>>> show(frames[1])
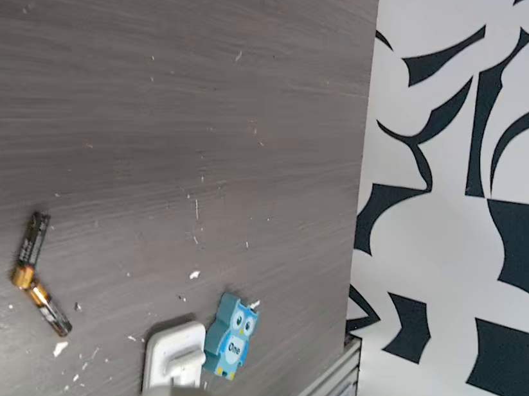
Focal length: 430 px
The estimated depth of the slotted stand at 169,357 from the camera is 35 cm.
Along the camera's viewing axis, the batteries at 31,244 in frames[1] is 24 cm out.
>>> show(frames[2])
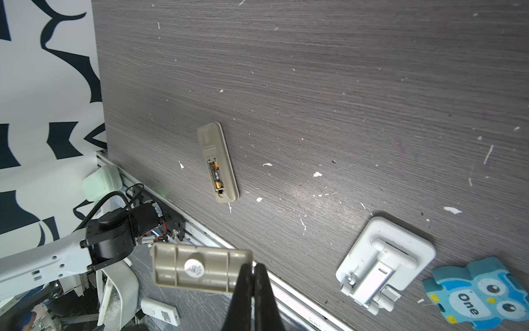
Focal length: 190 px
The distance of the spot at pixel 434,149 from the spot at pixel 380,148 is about 5 cm.
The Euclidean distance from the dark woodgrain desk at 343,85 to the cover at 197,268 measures 23 cm.
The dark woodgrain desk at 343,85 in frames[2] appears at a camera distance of 21 cm.
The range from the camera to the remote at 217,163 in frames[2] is 31 cm.
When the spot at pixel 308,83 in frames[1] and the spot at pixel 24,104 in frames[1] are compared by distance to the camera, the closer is the spot at pixel 24,104 in frames[1].
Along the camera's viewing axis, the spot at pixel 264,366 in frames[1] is 52 cm out.
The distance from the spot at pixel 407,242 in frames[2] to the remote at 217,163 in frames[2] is 27 cm.
